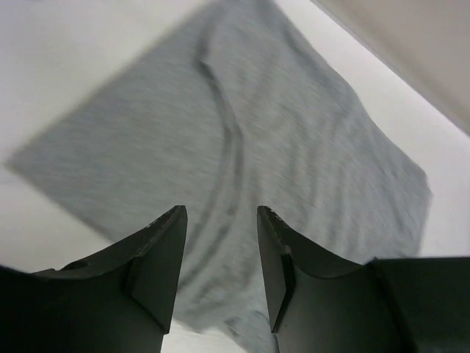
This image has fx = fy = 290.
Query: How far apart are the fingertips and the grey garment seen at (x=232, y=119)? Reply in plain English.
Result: 179 mm from the fingertips.
